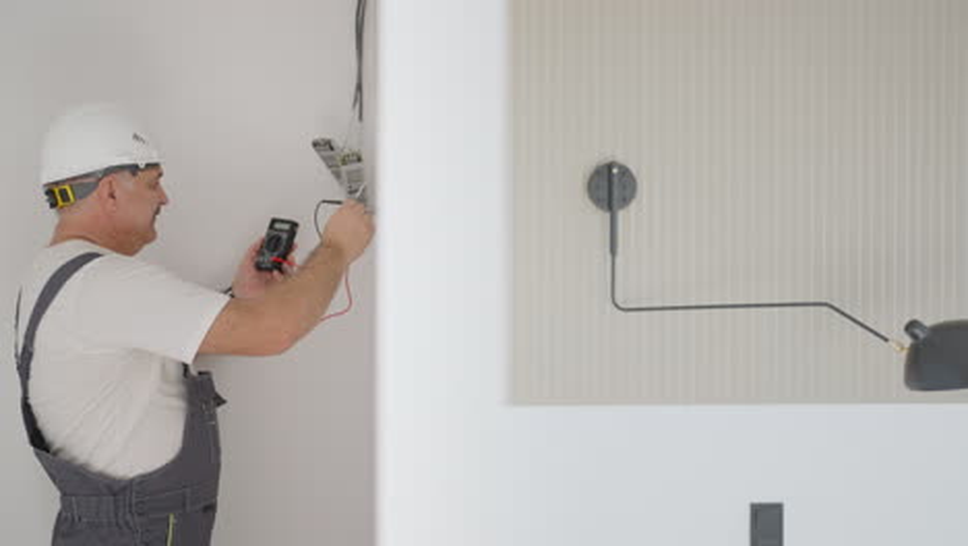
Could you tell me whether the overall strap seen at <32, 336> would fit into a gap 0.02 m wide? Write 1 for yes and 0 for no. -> 0
